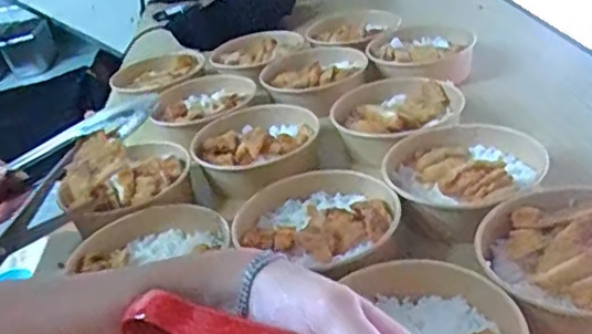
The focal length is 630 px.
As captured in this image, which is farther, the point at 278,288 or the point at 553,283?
the point at 553,283

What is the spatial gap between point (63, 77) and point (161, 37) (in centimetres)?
124.6

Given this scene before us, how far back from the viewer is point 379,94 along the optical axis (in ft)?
2.431

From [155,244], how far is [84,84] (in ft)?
5.938

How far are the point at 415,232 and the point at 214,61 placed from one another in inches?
19.73

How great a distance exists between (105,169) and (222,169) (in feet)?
0.497

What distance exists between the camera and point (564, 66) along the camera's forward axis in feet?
2.692

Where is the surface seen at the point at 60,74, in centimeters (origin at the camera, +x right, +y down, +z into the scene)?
(-80.9, -31.7, 216.5)

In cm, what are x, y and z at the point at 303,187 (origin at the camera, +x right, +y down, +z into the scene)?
(0.7, 2.0, 60.8)

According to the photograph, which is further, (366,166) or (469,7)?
(469,7)

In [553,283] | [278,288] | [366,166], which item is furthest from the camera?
[366,166]

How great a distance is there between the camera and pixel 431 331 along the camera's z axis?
449 millimetres

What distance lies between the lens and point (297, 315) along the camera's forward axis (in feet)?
0.869

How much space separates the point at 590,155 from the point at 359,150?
235 mm

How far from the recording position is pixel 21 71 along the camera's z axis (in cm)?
210.0

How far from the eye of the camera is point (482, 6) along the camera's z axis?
1.049 meters

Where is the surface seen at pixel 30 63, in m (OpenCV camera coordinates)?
(-0.887, -0.345, 2.106)

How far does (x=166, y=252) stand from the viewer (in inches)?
22.84

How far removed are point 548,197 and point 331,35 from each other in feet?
1.782

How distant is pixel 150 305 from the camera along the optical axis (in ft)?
0.921

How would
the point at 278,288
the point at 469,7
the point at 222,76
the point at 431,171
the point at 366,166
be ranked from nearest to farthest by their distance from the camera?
the point at 278,288
the point at 431,171
the point at 366,166
the point at 222,76
the point at 469,7

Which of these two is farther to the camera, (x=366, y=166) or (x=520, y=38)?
(x=520, y=38)

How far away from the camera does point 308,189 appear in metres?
0.610
